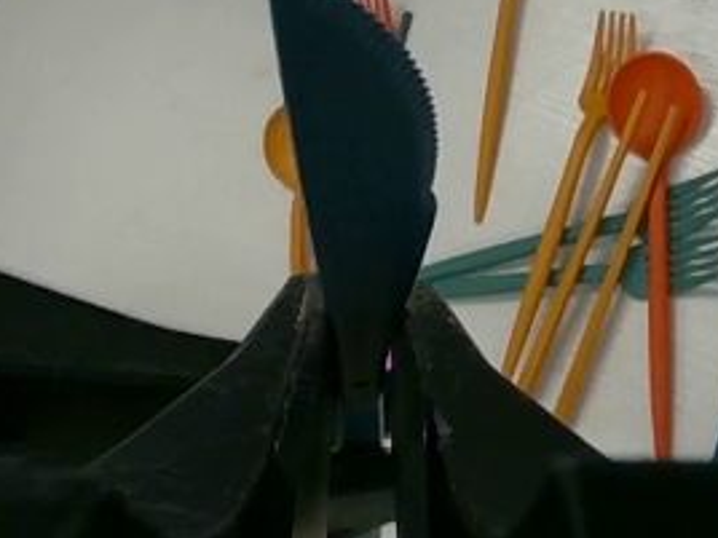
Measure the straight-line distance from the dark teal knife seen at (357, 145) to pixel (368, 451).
It's about 5.5 centimetres.
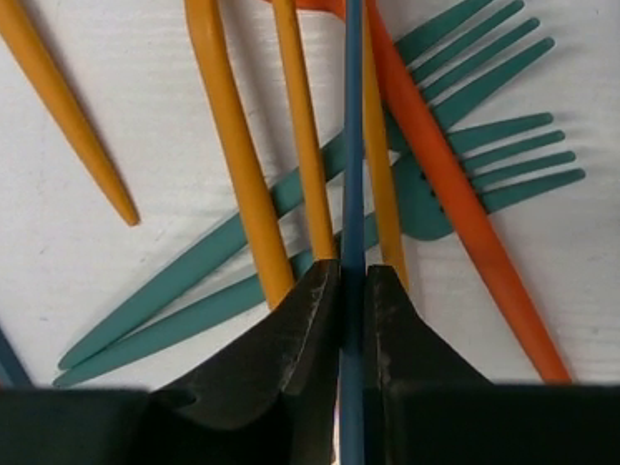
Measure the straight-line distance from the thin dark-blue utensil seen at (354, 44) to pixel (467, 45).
It's about 2.8 centimetres.
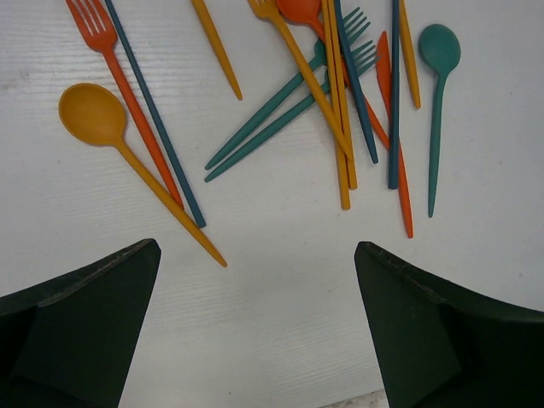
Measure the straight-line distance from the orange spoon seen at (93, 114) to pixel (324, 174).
It's about 18.7 centimetres.
